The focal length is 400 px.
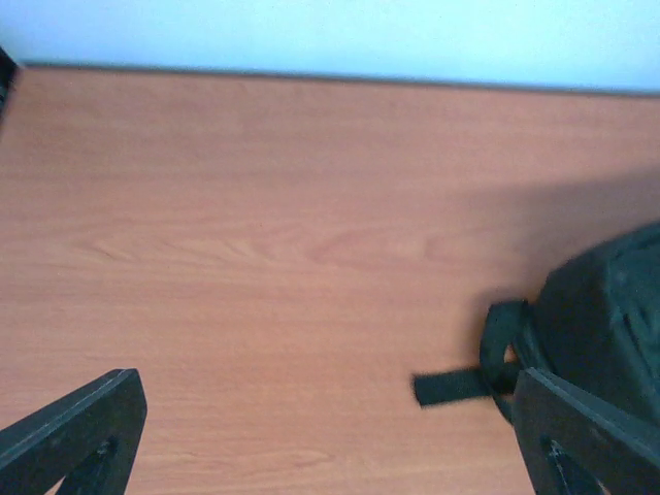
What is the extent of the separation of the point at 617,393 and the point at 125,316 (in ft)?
1.204

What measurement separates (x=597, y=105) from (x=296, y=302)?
1.370 feet

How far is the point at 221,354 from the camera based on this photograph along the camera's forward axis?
329mm

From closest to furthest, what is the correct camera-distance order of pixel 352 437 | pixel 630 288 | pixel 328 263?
pixel 630 288
pixel 352 437
pixel 328 263

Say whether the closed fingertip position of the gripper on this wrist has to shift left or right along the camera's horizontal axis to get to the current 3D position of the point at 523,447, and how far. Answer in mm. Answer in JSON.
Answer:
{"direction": "right", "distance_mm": 44}

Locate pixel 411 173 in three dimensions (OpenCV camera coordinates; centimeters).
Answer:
(8.7, -7.7, 40.8)

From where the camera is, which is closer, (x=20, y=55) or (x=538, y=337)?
(x=538, y=337)

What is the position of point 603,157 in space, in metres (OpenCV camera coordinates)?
(0.304, -0.101, 0.436)

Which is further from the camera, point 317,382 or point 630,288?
point 317,382

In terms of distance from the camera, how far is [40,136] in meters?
0.382

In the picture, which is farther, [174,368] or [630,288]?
[174,368]

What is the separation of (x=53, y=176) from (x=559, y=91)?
1.876 ft

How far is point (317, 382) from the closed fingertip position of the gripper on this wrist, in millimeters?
244

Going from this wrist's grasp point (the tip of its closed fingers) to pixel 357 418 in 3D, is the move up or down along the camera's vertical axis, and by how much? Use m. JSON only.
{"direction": "down", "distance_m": 0.099}

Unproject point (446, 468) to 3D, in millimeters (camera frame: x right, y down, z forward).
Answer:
(94, 171, 313)

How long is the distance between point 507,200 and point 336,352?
232 mm

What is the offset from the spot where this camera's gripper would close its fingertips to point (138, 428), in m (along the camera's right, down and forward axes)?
(-0.044, 0.007, -0.003)

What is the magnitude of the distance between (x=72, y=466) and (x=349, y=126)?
39.5cm

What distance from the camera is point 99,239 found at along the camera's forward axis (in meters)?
0.354

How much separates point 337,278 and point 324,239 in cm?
3.9

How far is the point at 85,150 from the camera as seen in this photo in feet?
1.249

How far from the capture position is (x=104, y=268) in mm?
345

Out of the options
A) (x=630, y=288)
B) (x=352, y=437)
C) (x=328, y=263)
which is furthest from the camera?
(x=328, y=263)

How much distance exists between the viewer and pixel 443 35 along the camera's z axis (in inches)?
16.60

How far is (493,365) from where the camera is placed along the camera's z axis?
0.327 metres

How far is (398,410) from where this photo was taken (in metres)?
0.325

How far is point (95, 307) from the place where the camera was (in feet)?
1.090
